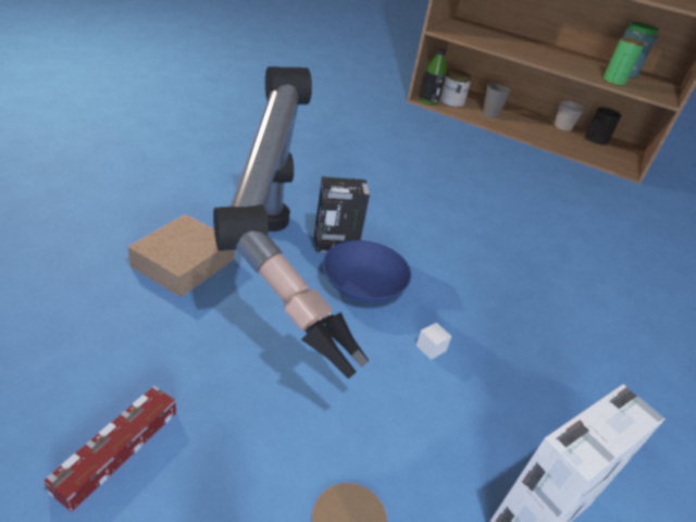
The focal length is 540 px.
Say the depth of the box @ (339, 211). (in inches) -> 43.4 in
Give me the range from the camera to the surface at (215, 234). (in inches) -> 32.1 in
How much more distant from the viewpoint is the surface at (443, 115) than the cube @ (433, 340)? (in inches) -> 35.2 in
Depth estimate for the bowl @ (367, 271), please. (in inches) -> 44.6 in
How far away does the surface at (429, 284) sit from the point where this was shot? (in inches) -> 44.7 in
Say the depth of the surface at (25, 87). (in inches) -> 61.2 in
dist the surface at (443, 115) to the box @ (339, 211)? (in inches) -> 35.8 in
